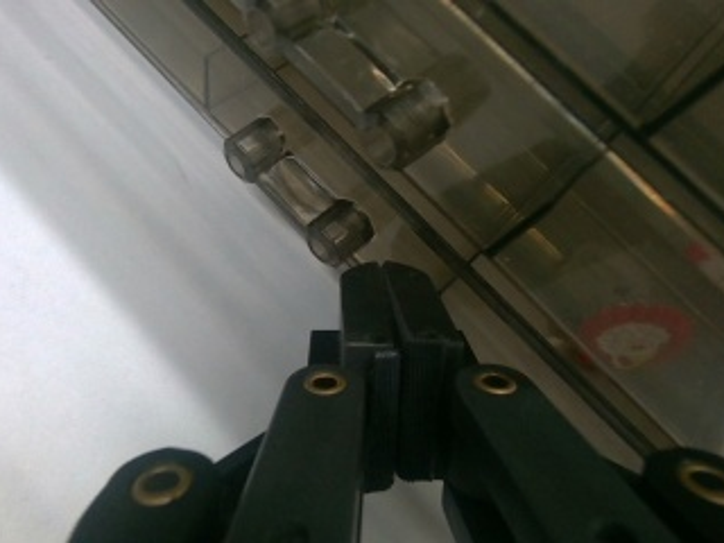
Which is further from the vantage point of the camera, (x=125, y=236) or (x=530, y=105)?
(x=125, y=236)

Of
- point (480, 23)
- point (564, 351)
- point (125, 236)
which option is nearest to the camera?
point (480, 23)

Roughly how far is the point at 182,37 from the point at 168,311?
6.2 centimetres

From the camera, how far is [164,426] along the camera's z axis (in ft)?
0.31

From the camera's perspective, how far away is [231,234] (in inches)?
4.53

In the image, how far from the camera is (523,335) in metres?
0.08

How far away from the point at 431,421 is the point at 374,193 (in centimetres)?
4.0

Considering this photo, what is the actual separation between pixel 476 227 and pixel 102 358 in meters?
0.08

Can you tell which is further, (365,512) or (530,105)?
(365,512)

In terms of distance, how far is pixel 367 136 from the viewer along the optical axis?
0.243ft

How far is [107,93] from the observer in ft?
0.39

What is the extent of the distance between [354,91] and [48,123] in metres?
0.08

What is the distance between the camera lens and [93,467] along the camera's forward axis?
0.294ft

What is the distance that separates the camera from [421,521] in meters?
0.10

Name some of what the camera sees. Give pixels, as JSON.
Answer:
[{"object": "clear drawer handle", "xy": [299, 191]}]

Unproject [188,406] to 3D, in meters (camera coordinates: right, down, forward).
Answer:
(-0.036, 0.028, 0.099)

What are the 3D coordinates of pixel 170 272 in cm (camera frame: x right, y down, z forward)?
(-4.3, 0.0, 10.7)

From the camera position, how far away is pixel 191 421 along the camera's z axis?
0.10 metres
